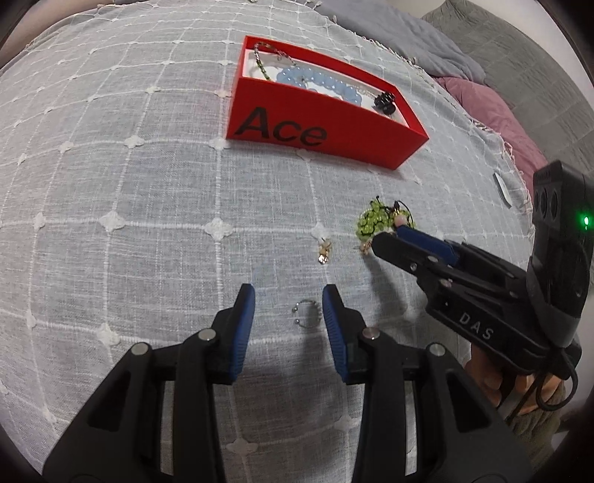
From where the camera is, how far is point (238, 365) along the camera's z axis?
2.79 inches

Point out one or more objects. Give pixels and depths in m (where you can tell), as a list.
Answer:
- small white card [501, 188]
- green bead bracelet [371, 223]
- pink pillow [494, 112]
- silver ring [306, 318]
- small gold earring [324, 253]: 0.158 m
- grey checked bedspread [130, 186]: 0.127 m

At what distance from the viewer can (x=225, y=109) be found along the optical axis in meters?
0.178

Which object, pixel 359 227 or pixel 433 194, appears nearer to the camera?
pixel 359 227

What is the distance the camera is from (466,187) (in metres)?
0.287

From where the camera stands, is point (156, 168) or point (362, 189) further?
point (362, 189)

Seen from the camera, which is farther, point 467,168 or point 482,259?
point 467,168

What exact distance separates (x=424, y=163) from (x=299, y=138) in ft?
0.636

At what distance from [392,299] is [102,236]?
0.211 m

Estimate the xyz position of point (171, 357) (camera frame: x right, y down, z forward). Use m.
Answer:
(-0.041, 0.043, 0.064)

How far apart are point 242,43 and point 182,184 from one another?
0.256 metres

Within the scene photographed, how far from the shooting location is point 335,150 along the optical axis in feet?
0.629

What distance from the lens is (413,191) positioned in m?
0.219

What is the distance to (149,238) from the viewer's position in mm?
121

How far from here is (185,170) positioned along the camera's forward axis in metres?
0.145

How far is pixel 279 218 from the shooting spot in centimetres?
15.7

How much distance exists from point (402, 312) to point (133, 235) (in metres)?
0.201

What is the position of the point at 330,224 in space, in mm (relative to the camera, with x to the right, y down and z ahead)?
(32, -7, 169)
